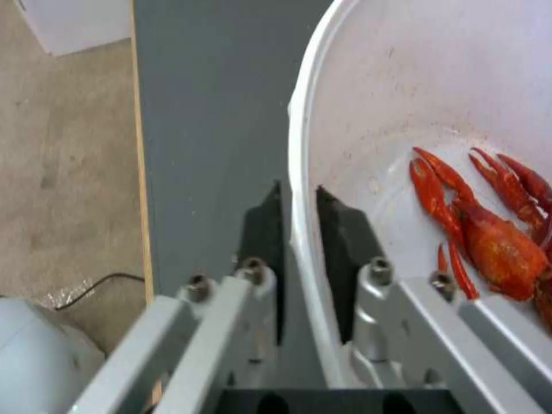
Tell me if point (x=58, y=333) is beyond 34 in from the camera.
No.
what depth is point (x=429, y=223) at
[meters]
0.178 m.
